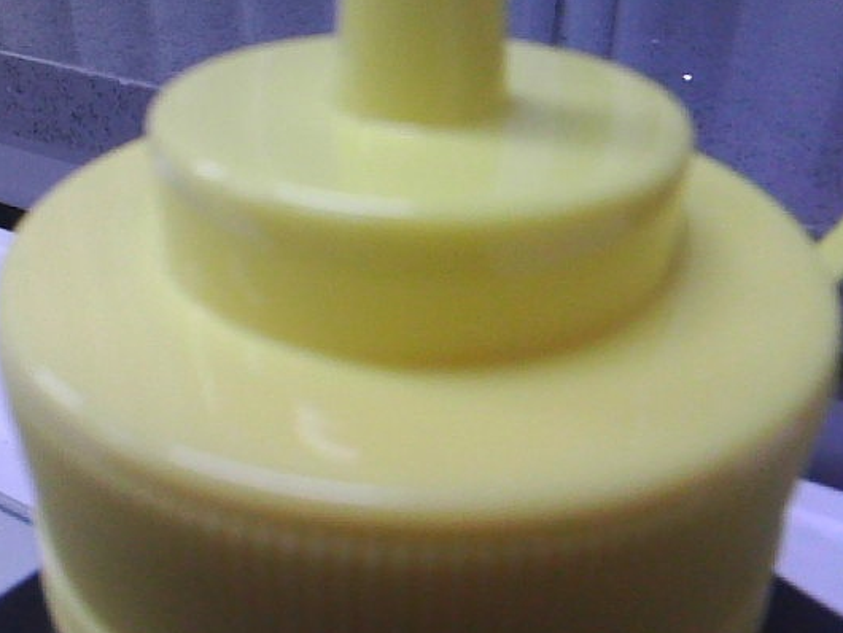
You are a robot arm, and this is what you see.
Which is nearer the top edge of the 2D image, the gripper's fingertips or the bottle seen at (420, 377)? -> The bottle seen at (420, 377) is nearer the top of the 2D image than the gripper's fingertips.
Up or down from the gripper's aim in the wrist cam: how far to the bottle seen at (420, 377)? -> Roughly 1.8 in up.
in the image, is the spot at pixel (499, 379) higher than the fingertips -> Yes.
